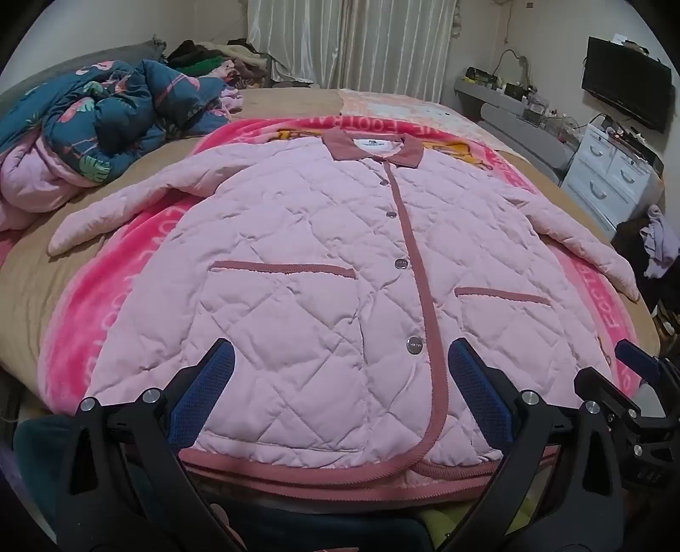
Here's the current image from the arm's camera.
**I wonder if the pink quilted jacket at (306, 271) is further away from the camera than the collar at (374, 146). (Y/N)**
N

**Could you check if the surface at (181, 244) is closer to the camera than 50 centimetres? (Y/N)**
Y

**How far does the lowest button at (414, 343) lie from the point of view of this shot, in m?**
0.206 metres

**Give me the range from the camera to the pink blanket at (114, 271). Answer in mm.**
258 millimetres

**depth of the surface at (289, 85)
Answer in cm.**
202.7 centimetres

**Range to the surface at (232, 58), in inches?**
59.8 inches

